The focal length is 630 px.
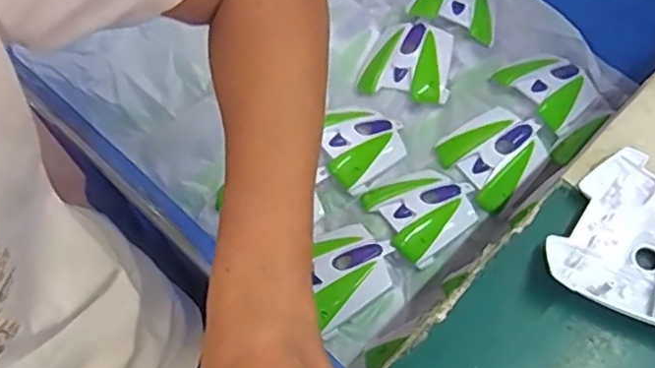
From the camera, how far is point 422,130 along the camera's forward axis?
2.159ft

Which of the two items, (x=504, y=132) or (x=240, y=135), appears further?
(x=504, y=132)

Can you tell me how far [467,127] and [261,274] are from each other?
0.395 meters

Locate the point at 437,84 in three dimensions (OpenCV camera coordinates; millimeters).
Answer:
(114, -98, 658)

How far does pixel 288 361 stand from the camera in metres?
0.280

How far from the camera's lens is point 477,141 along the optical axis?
0.633m

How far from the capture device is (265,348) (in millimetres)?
282

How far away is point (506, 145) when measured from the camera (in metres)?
0.618

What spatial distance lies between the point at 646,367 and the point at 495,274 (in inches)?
4.09

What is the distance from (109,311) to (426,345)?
0.692ft

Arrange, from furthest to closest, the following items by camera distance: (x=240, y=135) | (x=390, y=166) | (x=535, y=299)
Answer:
(x=390, y=166) → (x=535, y=299) → (x=240, y=135)

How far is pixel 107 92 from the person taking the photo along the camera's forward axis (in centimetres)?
65.2

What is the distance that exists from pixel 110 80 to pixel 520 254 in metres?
0.452

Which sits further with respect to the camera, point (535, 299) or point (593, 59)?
point (593, 59)

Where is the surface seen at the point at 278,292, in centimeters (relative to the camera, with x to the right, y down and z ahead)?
(-2.3, 5.4, 30.6)

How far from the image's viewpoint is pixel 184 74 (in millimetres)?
664

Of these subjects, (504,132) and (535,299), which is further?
(504,132)

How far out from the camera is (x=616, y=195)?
391 millimetres

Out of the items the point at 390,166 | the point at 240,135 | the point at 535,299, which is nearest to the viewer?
the point at 240,135

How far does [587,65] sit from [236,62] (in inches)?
18.30

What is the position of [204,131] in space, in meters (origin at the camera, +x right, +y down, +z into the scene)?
(-0.121, -0.049, 0.649)

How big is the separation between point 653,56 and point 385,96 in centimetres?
26.3

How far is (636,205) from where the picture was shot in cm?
38.8
